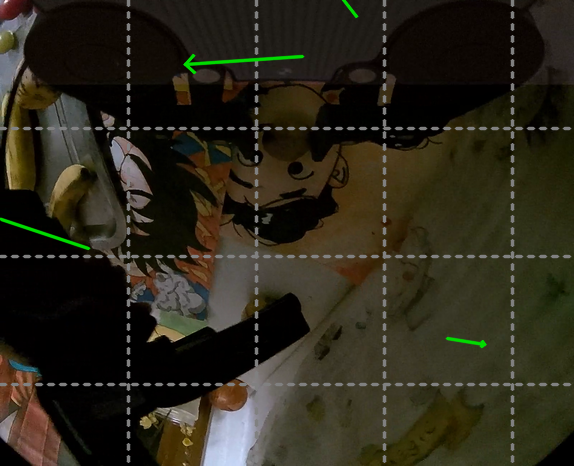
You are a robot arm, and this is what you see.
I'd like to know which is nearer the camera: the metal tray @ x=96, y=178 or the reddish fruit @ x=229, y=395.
the metal tray
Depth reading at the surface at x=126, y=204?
8.1 inches
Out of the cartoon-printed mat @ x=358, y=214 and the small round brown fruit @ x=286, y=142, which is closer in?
the small round brown fruit
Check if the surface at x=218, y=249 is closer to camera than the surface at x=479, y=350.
no
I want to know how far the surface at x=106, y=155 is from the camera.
7.1 inches
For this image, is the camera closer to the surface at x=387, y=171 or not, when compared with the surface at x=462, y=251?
no
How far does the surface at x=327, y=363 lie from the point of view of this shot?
7.1 inches
